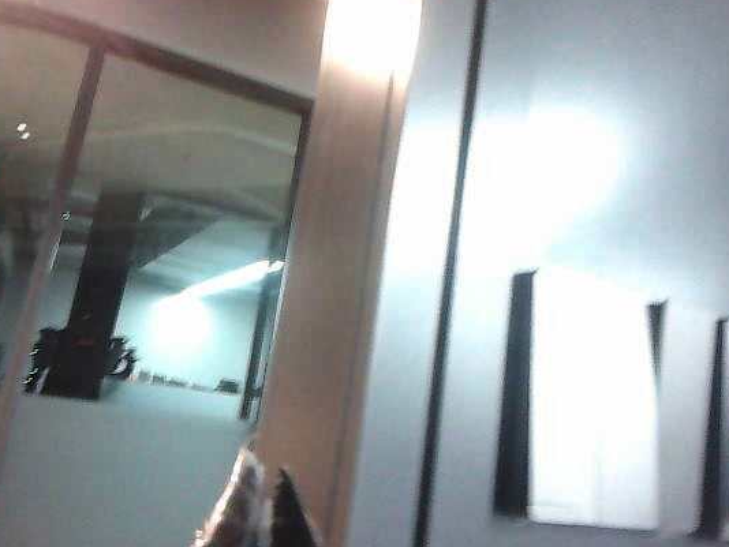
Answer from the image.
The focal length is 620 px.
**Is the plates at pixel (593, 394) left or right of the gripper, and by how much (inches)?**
Right 4.2 in

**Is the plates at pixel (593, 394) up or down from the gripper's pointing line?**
Down

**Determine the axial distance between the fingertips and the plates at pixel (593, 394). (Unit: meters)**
Roughly 0.107 m

